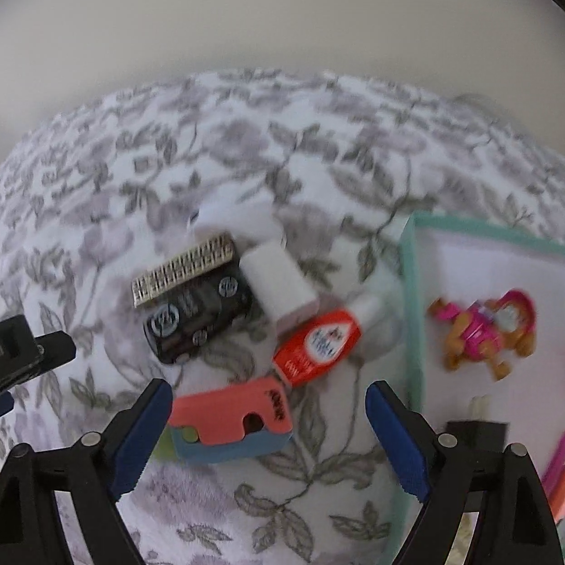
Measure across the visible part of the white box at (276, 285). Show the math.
Physical span ≈ 2.7 cm
Edges: (256, 297), (301, 271)
Apparent span = sqrt((301 - 256)^2 + (297 - 271)^2) = 52 px
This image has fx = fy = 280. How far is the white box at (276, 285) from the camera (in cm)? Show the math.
Distance = focal length * physical span / apparent span = 280 * 2.7 / 52 = 14.5 cm
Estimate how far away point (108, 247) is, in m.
0.217
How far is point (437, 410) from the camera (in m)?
0.142
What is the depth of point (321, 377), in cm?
16.2
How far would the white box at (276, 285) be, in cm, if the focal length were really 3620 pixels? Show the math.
Distance = focal length * physical span / apparent span = 3620 * 2.7 / 52 = 188.0 cm
